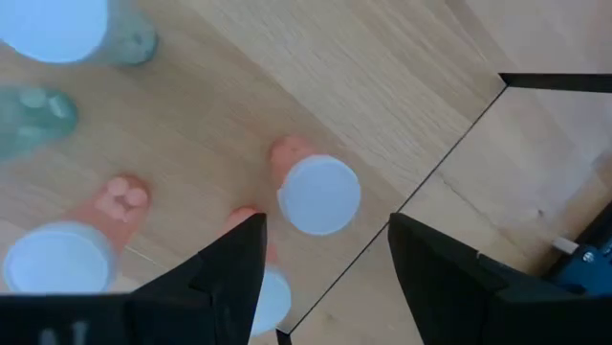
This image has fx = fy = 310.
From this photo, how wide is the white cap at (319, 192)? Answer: 2.7 centimeters.
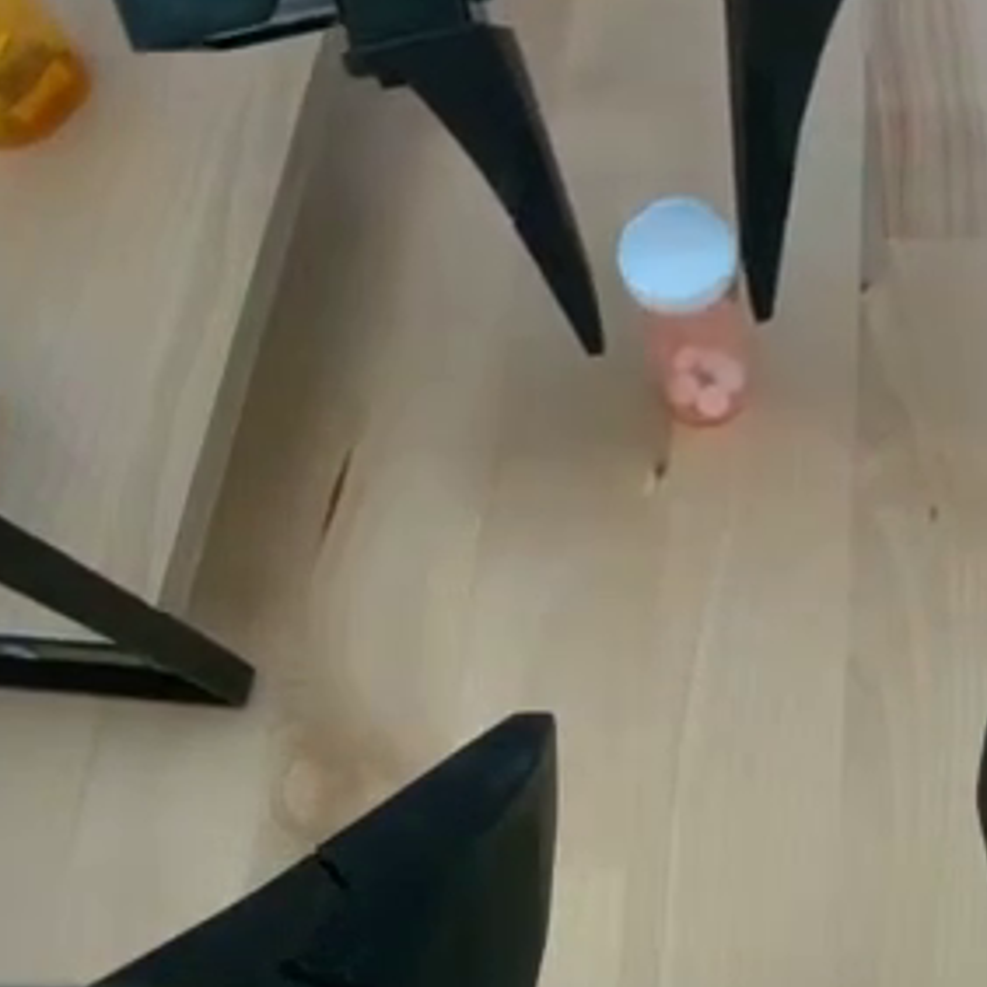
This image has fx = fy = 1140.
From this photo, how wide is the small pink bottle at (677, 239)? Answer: 2.1 centimeters.
